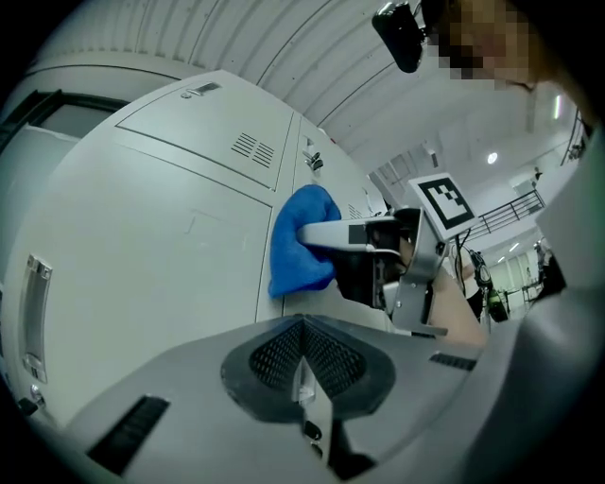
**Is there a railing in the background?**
Yes, on the right.

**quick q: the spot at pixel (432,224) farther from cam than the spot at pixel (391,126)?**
No.

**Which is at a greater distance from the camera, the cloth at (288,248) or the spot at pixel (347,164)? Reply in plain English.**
The spot at pixel (347,164), I'd say.

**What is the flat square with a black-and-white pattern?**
A fiducial marker.

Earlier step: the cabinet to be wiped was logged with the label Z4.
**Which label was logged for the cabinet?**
The cabinet was logged with the label Z4.

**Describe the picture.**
A fisheye view shows a gripper device holding a blue cloth against pale metal cabinets, with a person partly visible at the top right.

